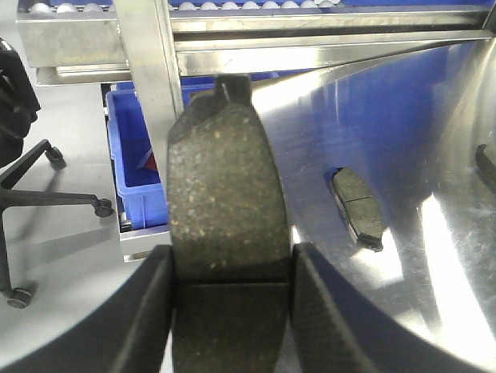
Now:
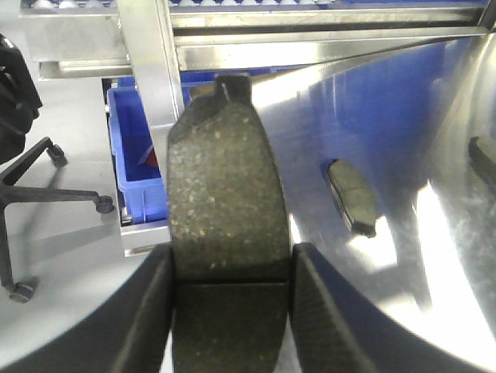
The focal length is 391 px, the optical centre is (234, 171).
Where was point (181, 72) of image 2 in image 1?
[181, 77]
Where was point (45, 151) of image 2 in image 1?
[44, 154]
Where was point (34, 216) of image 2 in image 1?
[33, 220]
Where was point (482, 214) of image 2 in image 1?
[490, 226]
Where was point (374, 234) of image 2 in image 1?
[381, 248]
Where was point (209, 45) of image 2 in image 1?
[210, 50]
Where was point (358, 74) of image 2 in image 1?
[361, 80]
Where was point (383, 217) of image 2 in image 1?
[389, 229]
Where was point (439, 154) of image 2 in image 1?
[446, 162]
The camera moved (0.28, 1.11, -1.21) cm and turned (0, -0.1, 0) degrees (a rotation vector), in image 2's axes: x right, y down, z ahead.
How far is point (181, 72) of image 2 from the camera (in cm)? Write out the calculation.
Same point in image 1: (181, 77)
Lens distortion: small
Corrected for the turn = (181, 77) rotated by (0, 0.1, 0) degrees = (182, 77)
Shift in y = 77 − 72 = 5 px, too small to triangulate
Estimated depth ≈ 59.2 cm
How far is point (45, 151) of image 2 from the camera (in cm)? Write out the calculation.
Same point in image 1: (44, 154)
Lens distortion: small
Corrected for the turn = (44, 154) rotated by (0, 0.1, 0) degrees = (45, 154)
Shift in y = 154 − 151 = 3 px, too small to triangulate
Estimated depth ≈ 167.9 cm
